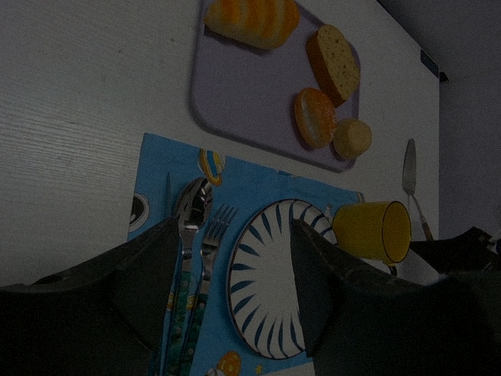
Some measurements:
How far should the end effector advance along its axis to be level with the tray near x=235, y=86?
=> Approx. 25.3 cm.
